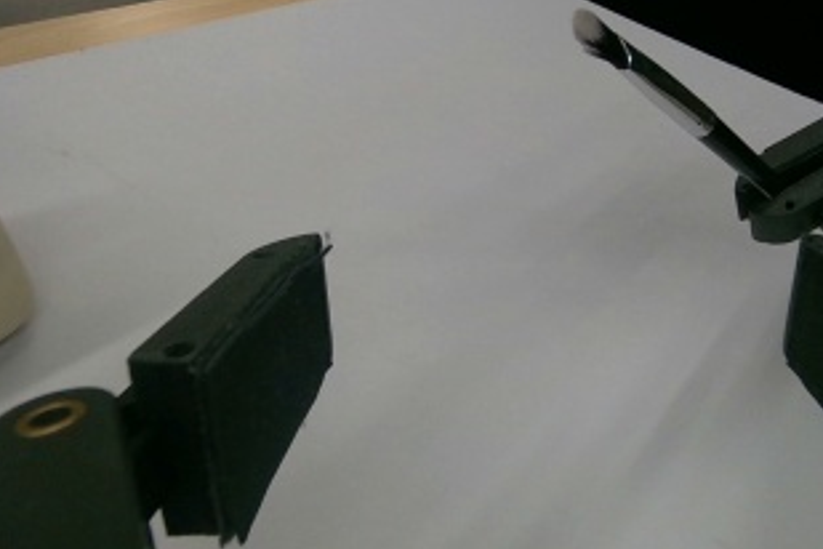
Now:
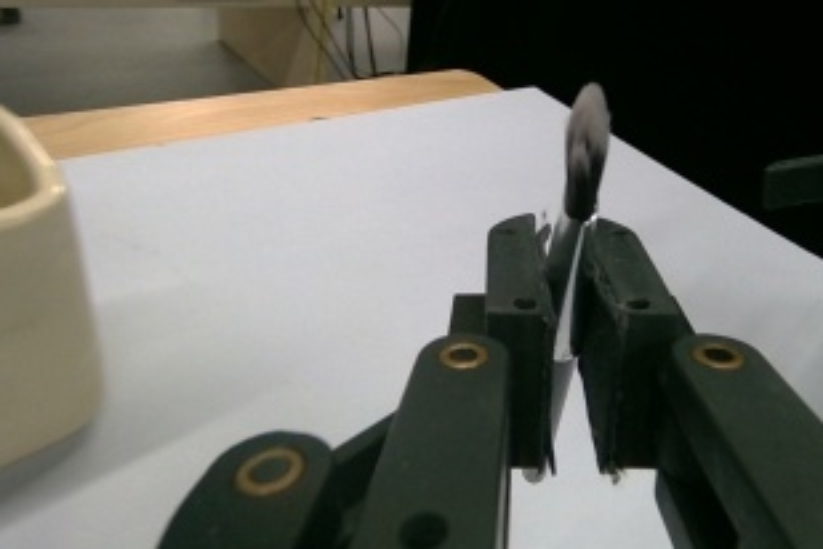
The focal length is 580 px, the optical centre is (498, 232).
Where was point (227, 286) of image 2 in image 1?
[167, 183]
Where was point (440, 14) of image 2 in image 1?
out of view
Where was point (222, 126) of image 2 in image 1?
[155, 31]
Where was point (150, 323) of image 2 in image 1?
[84, 226]
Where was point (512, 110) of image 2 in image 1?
out of view
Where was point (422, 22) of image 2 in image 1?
out of view
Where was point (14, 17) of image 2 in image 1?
out of view
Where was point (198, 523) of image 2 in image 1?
on the gripper
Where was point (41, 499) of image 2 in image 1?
out of view
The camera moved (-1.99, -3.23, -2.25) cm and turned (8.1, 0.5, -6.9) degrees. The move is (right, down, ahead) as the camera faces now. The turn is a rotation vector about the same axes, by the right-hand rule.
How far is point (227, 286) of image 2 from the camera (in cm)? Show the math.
Same point in image 1: (167, 183)
Lens distortion: small
With the camera's turn undone = (167, 183) rotated by (-8.1, -0.5, 6.9) degrees = (166, 225)
Shift in x = 166 - 227 = -61 px
Pixels from centre = 166 - 498 = -332 px
Depth = (focal length * move right - pixels from centre * move ahead) / shift = (580 * (-1.99) - (-332) * (-2.25)) / (-61) = (-1154.2 - 747) / (-61) = -1901.2 / (-61) = 31.2 cm
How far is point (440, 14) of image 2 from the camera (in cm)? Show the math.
Same point in image 1: out of view, so can't triangulate
Depth by eye ~ 148.7 cm
